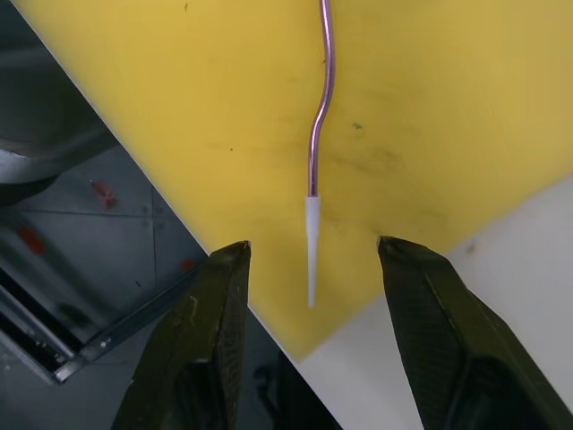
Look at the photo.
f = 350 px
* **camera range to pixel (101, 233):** 81 centimetres
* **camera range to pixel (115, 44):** 11 centimetres
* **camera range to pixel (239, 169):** 12 centimetres
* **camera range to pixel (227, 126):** 12 centimetres
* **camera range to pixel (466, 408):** 6 centimetres
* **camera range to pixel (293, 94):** 12 centimetres
